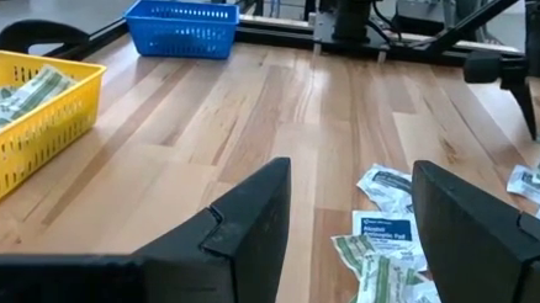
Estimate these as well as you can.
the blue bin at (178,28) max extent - 14 cm
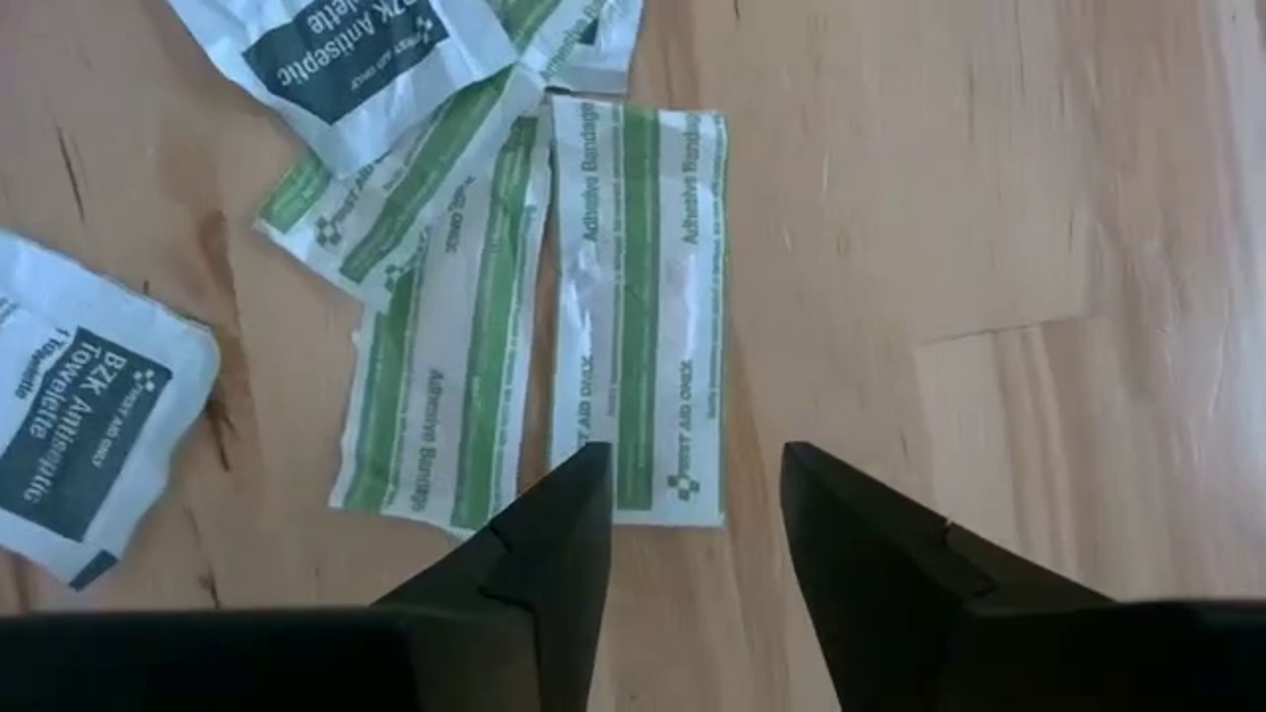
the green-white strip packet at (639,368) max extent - 8 cm
